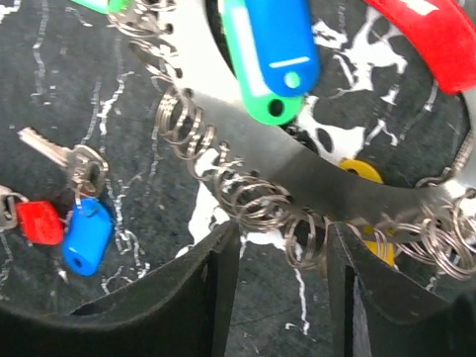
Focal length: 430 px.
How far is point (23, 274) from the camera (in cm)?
24.5
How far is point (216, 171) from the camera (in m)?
0.18
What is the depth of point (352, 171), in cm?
15.9
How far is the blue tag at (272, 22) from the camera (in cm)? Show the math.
Actual span ≈ 2.0 cm
Opposite edges: (251, 28), (309, 14)
Apparent span = √((309 − 251)² + (28 − 14)²) = 60 px
Distance = focal length × actual span ÷ apparent span = 430 × 2.0 ÷ 60 = 14.3 cm
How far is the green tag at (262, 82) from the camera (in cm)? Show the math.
Actual span ≈ 4.3 cm
Opposite edges: (223, 14), (286, 122)
Apparent span = √((286 − 223)² + (122 − 14)²) = 125 px
Distance = focal length × actual span ÷ apparent span = 430 × 4.3 ÷ 125 = 14.8 cm
